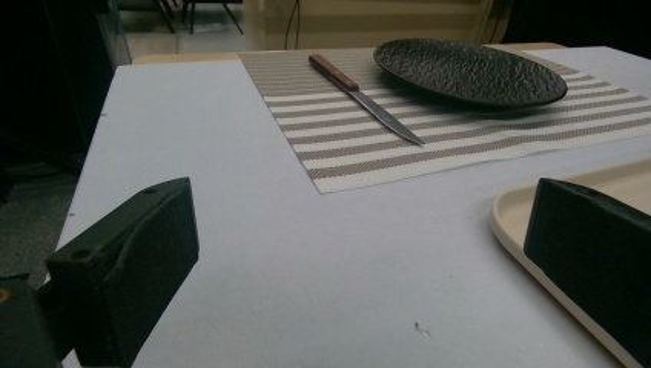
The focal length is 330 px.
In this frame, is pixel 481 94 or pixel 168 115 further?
pixel 481 94

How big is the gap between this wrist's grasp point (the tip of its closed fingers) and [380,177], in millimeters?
124

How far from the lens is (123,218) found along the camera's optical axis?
0.067m

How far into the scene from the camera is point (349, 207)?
0.205 m

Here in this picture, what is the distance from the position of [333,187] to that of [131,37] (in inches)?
126.09

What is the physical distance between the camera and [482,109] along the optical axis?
1.106 ft

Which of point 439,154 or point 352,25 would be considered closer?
point 439,154

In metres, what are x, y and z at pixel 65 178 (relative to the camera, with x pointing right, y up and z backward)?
(-0.948, 0.021, -1.202)

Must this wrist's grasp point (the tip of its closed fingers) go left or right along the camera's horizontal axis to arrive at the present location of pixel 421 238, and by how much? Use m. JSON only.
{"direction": "right", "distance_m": 0.044}

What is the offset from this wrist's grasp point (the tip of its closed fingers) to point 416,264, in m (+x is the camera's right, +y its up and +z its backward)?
(0.038, -0.040, -0.063)

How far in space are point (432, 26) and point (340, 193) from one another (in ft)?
6.164

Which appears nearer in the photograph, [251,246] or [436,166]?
[251,246]

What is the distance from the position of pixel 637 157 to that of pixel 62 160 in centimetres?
143.9

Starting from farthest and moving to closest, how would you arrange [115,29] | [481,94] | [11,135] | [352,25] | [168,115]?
[352,25] > [115,29] > [11,135] > [481,94] > [168,115]

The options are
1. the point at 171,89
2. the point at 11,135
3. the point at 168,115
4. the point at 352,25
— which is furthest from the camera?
the point at 352,25

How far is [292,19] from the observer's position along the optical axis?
147.4 cm

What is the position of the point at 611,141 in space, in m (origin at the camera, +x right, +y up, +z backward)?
(0.266, 0.040, -0.307)

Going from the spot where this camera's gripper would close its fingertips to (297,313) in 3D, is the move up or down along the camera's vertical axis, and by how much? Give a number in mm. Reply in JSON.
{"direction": "down", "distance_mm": 55}

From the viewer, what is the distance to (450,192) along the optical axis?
0.737 feet

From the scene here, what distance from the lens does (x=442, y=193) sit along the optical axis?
0.731ft

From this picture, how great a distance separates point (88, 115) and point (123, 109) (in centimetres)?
109.1

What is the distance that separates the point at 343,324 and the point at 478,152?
0.192m

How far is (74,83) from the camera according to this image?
1.058 meters

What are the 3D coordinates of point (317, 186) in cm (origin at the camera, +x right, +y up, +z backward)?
(-0.6, -0.1, -21.9)

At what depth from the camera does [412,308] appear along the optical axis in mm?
153

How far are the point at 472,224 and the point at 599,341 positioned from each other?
78mm

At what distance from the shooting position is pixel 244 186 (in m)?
0.214
